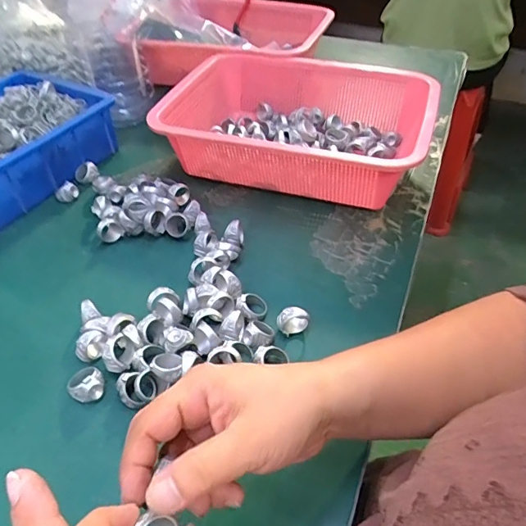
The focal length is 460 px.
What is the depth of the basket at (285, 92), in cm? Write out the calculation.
Endpoints: (160, 99), (429, 148)
Actual size ≈ 33.9 cm
Size in pixels = sqrt((429 - 160)^2 + (148 - 99)^2) = 273 px
Distance from the camera = focal length * actual size / size in pixels = 460 * 33.9 / 273 = 57.1 cm
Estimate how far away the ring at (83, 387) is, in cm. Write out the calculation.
Endpoints: (66, 385), (104, 385)
Actual size ≈ 2.9 cm
Size in pixels = 104 - 66 = 38 px
Distance from the camera = focal length * actual size / size in pixels = 460 * 2.9 / 38 = 35.1 cm
